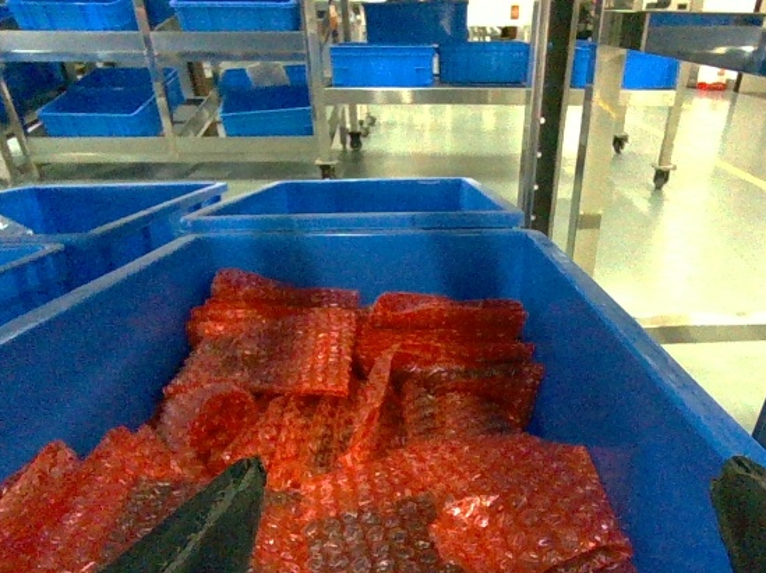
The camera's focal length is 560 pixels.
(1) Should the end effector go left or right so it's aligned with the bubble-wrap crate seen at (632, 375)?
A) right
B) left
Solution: A) right
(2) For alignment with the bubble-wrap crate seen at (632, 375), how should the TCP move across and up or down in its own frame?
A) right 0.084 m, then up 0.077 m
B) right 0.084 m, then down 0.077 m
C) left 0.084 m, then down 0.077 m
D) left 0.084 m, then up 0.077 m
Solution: B) right 0.084 m, then down 0.077 m
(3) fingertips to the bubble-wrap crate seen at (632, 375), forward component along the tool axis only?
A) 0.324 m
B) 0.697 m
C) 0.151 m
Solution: C) 0.151 m
